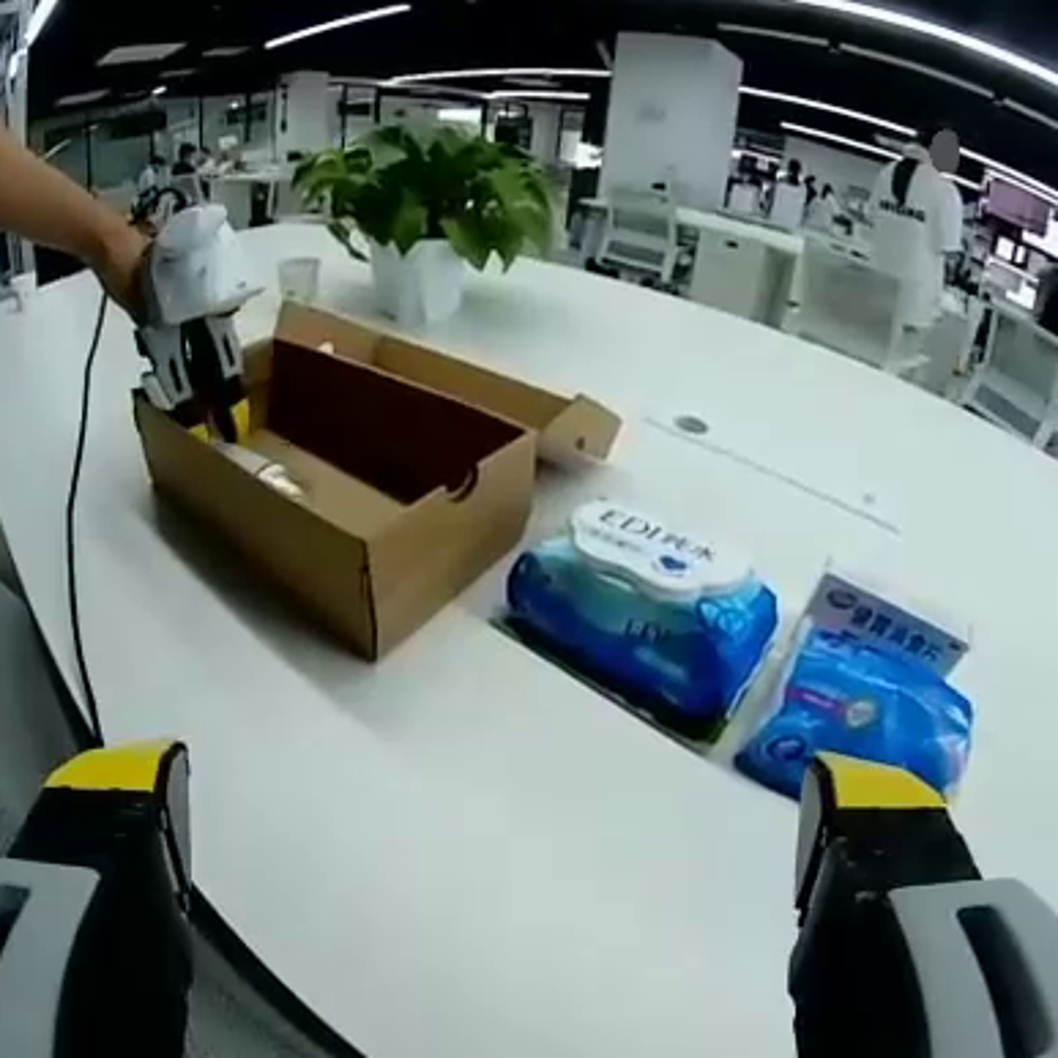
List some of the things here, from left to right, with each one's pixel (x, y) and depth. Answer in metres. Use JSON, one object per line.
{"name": "clear plastic cup", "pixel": [296, 277], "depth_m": 0.817}
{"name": "brown cardboard box", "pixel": [414, 466], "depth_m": 0.445}
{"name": "green potted plant", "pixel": [416, 206], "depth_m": 0.666}
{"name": "white office chair", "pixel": [641, 239], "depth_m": 3.175}
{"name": "blue plastic package", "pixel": [673, 621], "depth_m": 0.287}
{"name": "blue plastic package", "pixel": [848, 695], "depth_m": 0.238}
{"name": "white office chair", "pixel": [851, 307], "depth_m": 1.754}

